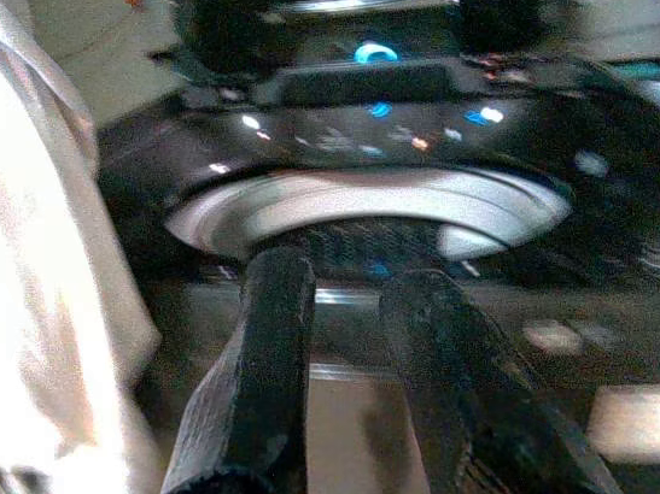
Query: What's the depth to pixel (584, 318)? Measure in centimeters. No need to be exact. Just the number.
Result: 28
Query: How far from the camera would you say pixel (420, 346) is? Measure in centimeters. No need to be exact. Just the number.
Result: 8
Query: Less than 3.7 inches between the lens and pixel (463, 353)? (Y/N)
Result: Y
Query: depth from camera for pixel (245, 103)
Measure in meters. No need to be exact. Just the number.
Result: 0.63
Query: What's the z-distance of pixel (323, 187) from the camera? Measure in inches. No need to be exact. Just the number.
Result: 28
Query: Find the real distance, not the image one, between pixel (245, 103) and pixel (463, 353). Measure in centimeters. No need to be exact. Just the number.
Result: 61
